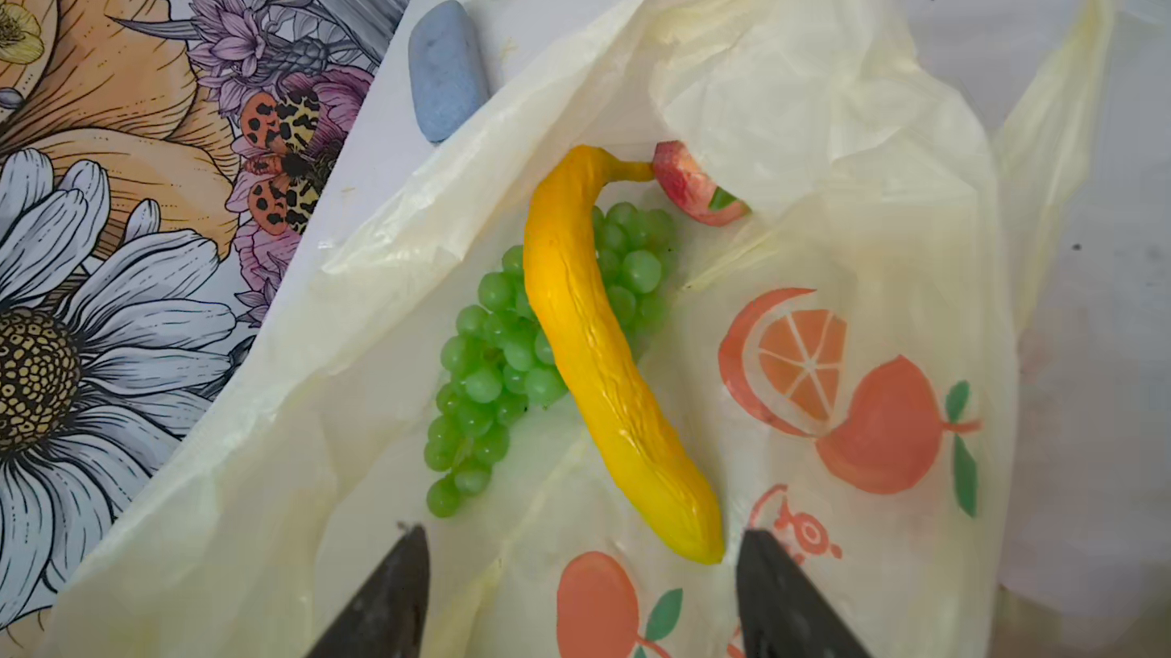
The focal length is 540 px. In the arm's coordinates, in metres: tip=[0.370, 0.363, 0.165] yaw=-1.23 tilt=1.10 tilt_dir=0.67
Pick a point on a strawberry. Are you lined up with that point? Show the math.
Strawberry: pixel (692, 188)
Spot straight below the gripper: (791, 577)
Error right in the picture: about -0.008 m
Error up in the picture: about 0.151 m
Picture right, in the arm's axes = (cos(yaw), sin(yaw)) = (cos(-1.23), sin(-1.23)) = (0.334, -0.942)
Picture up, in the arm's axes = (-sin(yaw), cos(yaw)) = (0.942, 0.334)
Move = error right * picture right + error up * picture up = -0.008 * (0.334, -0.942) + 0.151 * (0.942, 0.334) = (0.140, 0.058) m
New position = tip + move = (0.370, 0.363) + (0.140, 0.058) = (0.510, 0.421) m
Length of the move = sqrt(0.140^2 + 0.058^2) = 0.152 m
Lined up (within 0.02 m)? 0.152 >= 0.02, so no
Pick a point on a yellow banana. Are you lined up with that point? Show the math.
Yellow banana: pixel (611, 351)
Spot straight below the gripper: (791, 577)
Error right in the picture: about -0.040 m
Error up in the picture: about 0.073 m
Picture right, in the arm's axes = (cos(yaw), sin(yaw)) = (cos(-1.23), sin(-1.23)) = (0.334, -0.942)
Picture up, in the arm's axes = (-sin(yaw), cos(yaw)) = (0.942, 0.334)
Move = error right * picture right + error up * picture up = -0.040 * (0.334, -0.942) + 0.073 * (0.942, 0.334) = (0.055, 0.062) m
New position = tip + move = (0.370, 0.363) + (0.055, 0.062) = (0.425, 0.425) m
Length of the move = sqrt(0.055^2 + 0.062^2) = 0.083 m
Lined up (within 0.02 m)? 0.083 >= 0.02, so no
